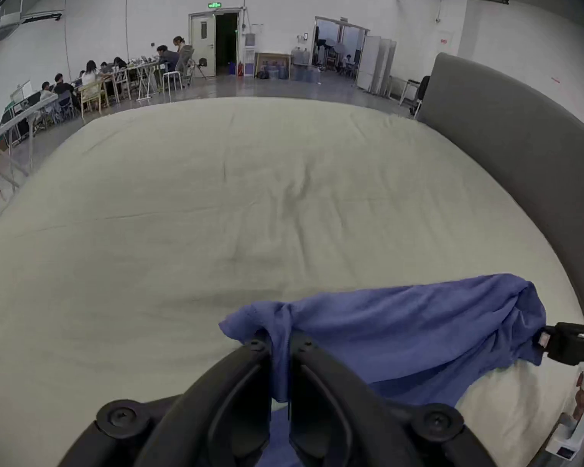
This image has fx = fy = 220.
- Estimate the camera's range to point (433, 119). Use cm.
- approx. 102.7 centimeters
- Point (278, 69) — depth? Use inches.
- approx. 194.5 inches
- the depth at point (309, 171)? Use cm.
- approx. 43.7 centimeters
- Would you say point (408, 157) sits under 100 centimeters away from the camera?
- yes
